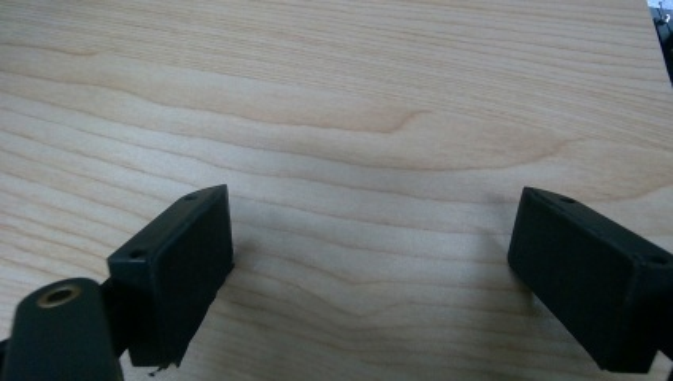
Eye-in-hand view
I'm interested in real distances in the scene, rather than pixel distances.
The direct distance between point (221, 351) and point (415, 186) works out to 7 cm.
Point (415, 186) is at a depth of 11 cm.
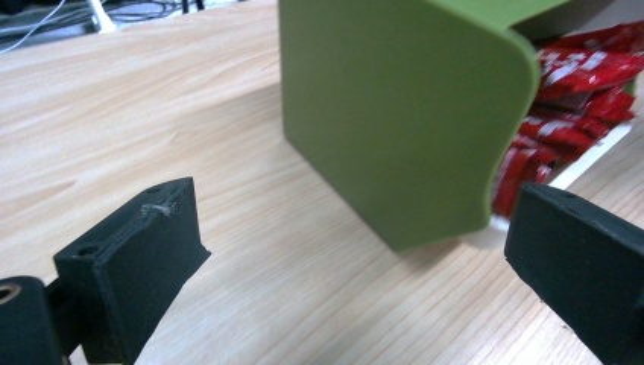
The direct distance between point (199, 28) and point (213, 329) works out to 31 cm.
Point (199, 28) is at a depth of 35 cm.
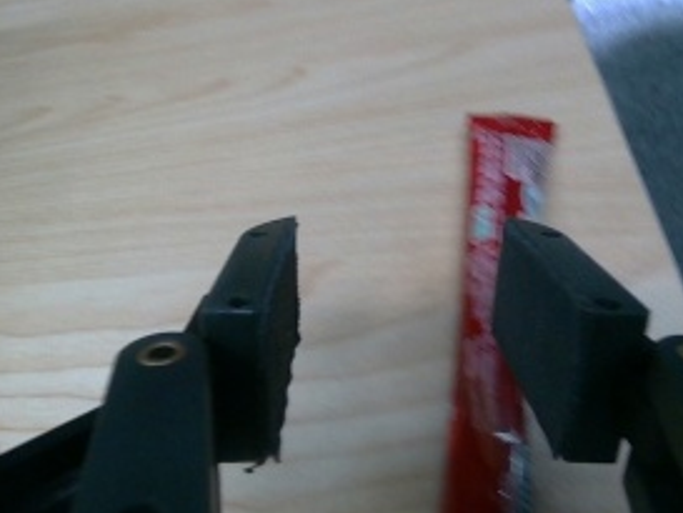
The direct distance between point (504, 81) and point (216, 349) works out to 16 cm.
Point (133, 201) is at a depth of 19 cm.
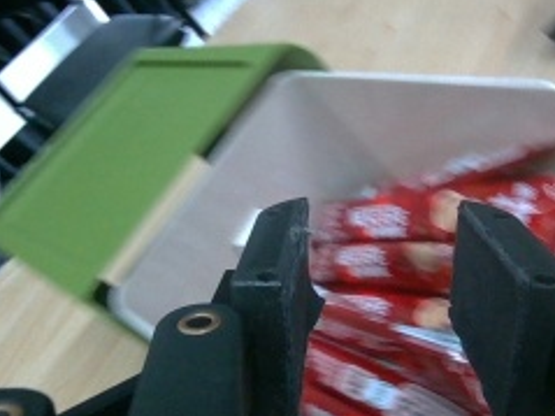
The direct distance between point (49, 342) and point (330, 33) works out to 36 cm.
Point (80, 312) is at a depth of 41 cm.
